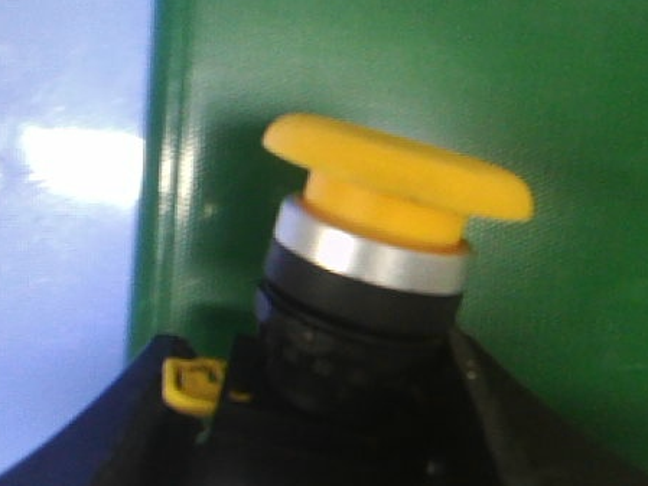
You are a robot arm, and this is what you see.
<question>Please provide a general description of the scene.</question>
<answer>A yellow mushroom-shaped push button with a silver band and a black body is seen from the side, in front of a green surface. A pale bluish surface with a bright reflection lies along the left side. Dark parts and a small yellow piece are visible near the bottom of the view.</answer>
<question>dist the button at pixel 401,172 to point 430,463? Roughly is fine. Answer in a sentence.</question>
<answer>The vector from the button at pixel 401,172 to point 430,463 has a length of 5 cm.</answer>
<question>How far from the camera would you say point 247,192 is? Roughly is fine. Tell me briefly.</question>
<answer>The depth at point 247,192 is 15 cm.</answer>
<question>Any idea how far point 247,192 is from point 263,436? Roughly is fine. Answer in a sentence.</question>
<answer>The vector from point 247,192 to point 263,436 has a length of 6 cm.</answer>
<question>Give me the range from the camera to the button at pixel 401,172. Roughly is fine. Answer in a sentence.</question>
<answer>From the look of it, the button at pixel 401,172 is 10 cm from the camera.</answer>
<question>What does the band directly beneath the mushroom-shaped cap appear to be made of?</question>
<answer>It appears to be made of shiny metal.</answer>
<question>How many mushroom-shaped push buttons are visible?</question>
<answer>Only one.</answer>
